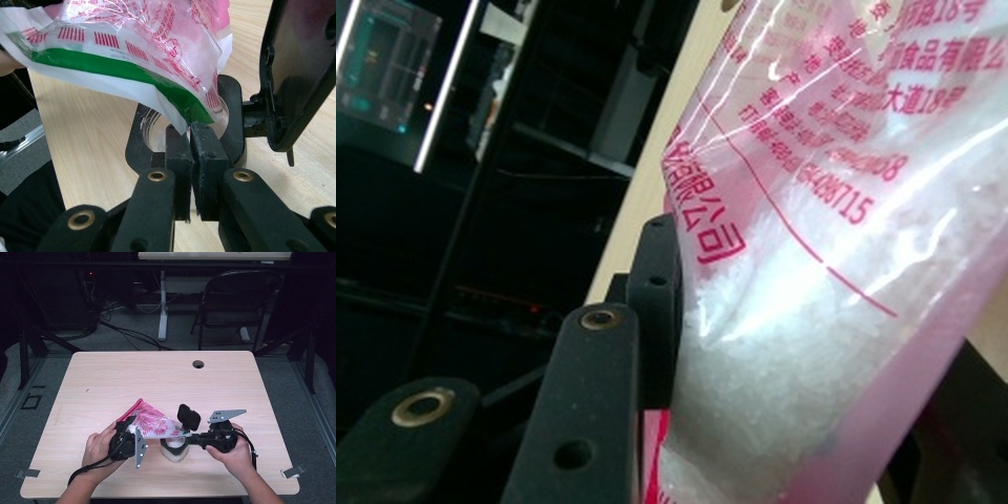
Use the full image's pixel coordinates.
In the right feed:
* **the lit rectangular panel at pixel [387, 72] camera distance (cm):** 148.7
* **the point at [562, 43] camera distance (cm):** 159.5
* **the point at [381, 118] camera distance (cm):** 152.1
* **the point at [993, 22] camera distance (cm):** 5.8
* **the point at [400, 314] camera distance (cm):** 156.7
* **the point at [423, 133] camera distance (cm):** 156.0
